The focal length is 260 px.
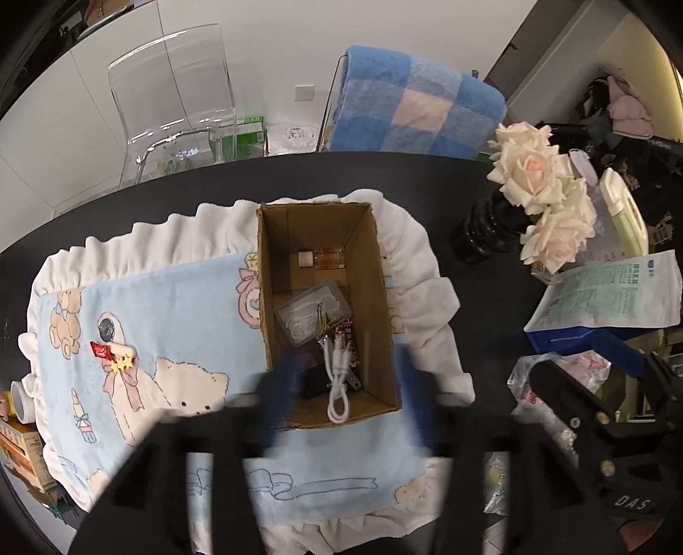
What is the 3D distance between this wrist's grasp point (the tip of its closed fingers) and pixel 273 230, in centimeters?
18.5

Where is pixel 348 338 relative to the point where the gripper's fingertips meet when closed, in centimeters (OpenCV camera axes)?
(0.2, 3.5, 19.2)

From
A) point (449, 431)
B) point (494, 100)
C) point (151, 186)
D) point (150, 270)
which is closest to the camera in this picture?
point (449, 431)

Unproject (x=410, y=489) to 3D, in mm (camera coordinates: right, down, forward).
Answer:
(94, 310, 294)

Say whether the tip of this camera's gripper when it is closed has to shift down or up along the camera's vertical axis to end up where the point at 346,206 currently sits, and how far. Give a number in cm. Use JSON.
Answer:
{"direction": "up", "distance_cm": 10.8}

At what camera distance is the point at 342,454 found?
11.89 inches

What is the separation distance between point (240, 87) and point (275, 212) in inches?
41.98

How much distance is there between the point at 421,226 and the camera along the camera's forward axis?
0.41 meters

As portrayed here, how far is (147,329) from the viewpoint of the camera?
0.974 ft

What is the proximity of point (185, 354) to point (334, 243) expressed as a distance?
0.26 metres

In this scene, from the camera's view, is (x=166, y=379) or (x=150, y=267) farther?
(x=150, y=267)

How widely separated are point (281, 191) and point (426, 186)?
262 millimetres

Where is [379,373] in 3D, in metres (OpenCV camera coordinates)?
(0.032, 0.090, 0.248)

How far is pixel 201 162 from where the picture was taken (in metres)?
1.13

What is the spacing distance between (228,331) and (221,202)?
20.4 centimetres

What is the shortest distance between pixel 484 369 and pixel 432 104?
58.0 cm

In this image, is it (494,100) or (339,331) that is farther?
(494,100)

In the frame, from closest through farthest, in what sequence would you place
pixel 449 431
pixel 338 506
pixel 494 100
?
pixel 449 431 → pixel 338 506 → pixel 494 100

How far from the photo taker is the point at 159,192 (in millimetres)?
356

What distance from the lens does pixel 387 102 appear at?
493 millimetres

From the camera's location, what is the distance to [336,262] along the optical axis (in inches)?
13.78

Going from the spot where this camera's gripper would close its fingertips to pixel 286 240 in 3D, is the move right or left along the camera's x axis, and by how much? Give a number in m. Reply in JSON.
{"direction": "left", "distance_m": 0.072}

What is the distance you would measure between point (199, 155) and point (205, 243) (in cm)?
111.8

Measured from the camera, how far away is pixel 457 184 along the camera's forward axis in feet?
1.54

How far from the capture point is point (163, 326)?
0.996ft

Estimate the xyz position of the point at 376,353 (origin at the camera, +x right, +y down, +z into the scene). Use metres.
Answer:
(0.029, 0.072, 0.256)
